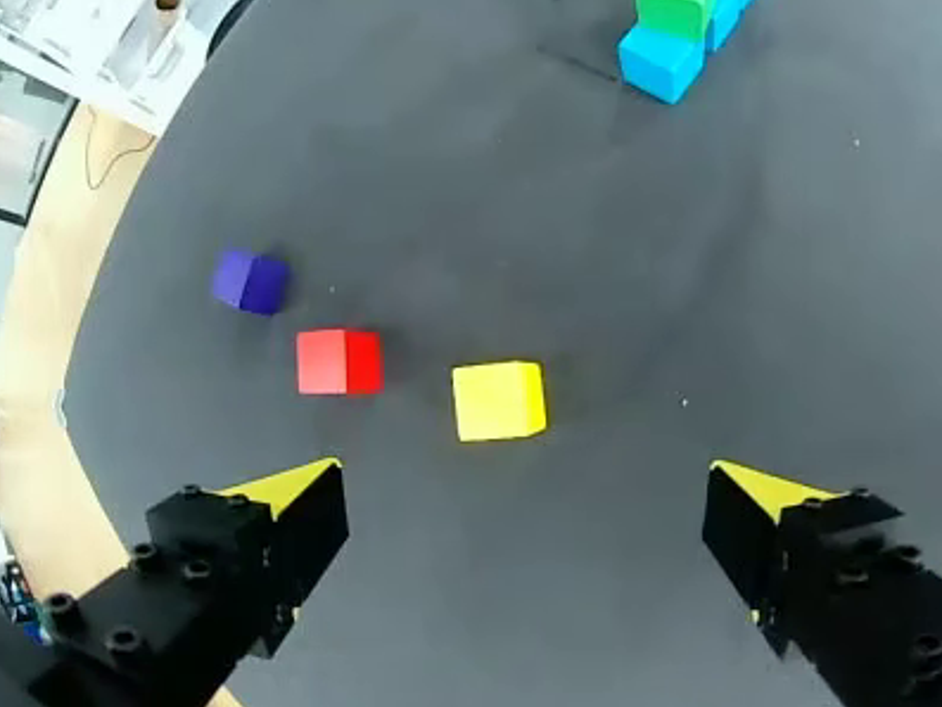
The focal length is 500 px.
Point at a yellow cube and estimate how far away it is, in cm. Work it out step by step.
Pixel: (499, 402)
Edges: (496, 364), (503, 440)
Span in pixels = sqrt((503 - 496)^2 + (440 - 364)^2) = 76 px
True span ≈ 3.0 cm
Depth = focal length * true span / span in pixels = 500 * 3.0 / 76 = 19.7 cm
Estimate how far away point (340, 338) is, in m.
0.22
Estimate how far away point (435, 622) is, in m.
0.21
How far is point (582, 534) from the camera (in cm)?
20.2
